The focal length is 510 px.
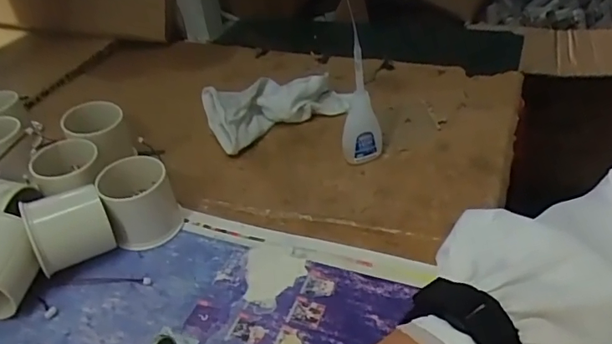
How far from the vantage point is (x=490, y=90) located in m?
0.52

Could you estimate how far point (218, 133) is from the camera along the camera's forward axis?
480 millimetres

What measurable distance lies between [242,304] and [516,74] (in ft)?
1.27

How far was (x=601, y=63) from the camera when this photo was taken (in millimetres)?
1058

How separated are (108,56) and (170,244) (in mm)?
380

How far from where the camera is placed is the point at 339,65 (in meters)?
0.60

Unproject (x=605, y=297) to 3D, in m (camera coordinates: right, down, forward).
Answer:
(0.147, 0.062, 0.248)

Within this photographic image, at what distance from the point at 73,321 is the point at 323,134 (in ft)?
0.89

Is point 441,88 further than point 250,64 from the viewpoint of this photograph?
No

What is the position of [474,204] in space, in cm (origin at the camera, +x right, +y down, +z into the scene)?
(13.4, 2.6, 40.3)

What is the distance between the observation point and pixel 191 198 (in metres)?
0.43

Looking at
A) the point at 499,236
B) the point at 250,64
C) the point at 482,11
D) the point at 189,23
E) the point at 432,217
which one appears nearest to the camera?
the point at 499,236

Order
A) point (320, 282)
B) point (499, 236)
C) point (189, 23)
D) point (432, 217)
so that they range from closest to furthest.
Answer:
point (499, 236)
point (320, 282)
point (432, 217)
point (189, 23)

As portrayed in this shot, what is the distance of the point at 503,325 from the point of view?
0.765 ft

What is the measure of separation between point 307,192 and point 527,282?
20.6 cm

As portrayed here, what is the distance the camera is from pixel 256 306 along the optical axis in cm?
33.4

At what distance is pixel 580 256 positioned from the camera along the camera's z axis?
0.26m

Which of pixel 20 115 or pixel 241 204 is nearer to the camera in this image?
pixel 241 204

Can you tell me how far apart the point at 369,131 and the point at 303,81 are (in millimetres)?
106

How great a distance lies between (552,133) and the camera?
1.27m

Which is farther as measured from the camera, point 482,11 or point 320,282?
point 482,11

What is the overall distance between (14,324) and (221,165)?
0.20m

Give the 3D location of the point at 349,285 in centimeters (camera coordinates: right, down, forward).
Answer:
(2.9, 7.7, 34.0)
